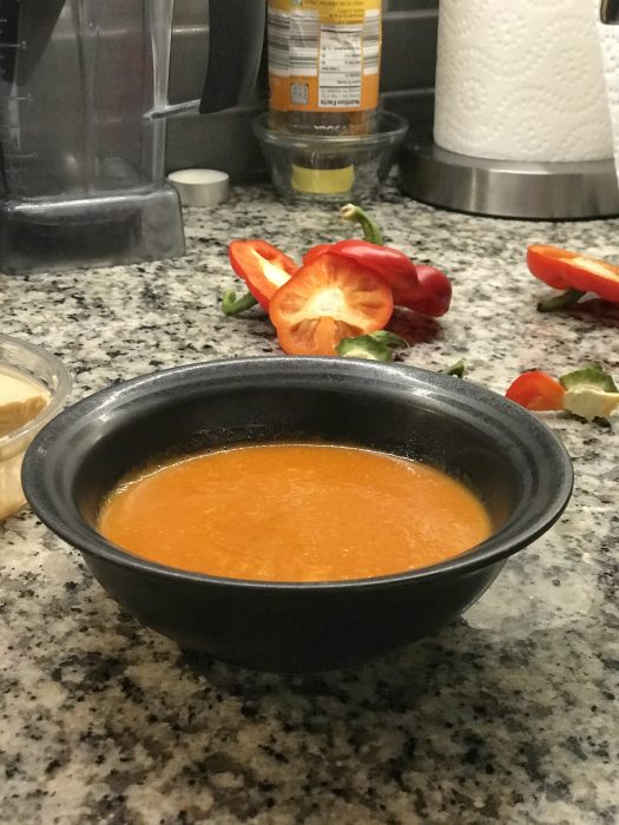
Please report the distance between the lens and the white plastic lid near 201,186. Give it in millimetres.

roughly 1209 millimetres

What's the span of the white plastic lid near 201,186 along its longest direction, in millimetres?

roughly 40 millimetres

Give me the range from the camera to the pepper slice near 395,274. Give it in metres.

roughly 0.947 metres

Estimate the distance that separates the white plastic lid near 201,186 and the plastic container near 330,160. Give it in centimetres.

roughly 8.6 centimetres

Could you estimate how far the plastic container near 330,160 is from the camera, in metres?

roughly 1.197 metres

